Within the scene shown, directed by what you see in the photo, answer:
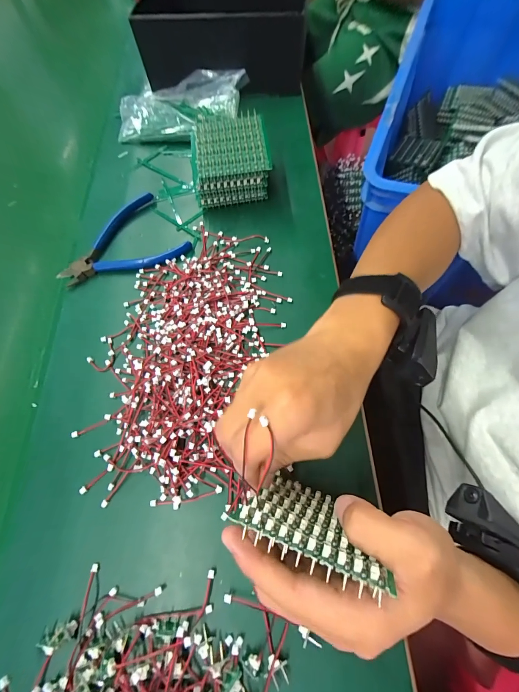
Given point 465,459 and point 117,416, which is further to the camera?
point 465,459

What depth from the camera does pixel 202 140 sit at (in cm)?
33.7

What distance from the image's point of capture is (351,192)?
704mm

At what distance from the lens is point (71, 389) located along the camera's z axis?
342 millimetres

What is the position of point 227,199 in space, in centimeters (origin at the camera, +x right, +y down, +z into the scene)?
(-3.8, -17.3, 35.1)

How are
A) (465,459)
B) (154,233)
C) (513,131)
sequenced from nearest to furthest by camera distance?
(513,131) < (465,459) < (154,233)

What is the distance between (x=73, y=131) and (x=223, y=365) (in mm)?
1591

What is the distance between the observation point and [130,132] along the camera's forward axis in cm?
43.4

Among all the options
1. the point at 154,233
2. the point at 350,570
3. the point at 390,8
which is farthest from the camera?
the point at 390,8

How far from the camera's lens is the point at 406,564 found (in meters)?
0.141

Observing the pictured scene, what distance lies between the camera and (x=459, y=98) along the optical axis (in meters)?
0.693

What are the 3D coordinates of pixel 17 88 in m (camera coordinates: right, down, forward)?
(-0.926, -0.986, 1.135)

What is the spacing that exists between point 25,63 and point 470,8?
1414 mm

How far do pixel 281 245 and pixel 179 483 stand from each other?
259 millimetres

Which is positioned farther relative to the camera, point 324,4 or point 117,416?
point 324,4

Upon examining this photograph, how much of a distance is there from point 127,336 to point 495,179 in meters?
0.348

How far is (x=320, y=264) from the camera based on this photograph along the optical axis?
323mm

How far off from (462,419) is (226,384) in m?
0.276

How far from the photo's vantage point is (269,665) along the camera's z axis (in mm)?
192

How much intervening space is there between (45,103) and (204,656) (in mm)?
1728

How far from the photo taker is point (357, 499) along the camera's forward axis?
170mm

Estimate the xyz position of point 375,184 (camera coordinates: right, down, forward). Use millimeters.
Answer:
(167, -232, 427)

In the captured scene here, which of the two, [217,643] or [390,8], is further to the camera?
[390,8]
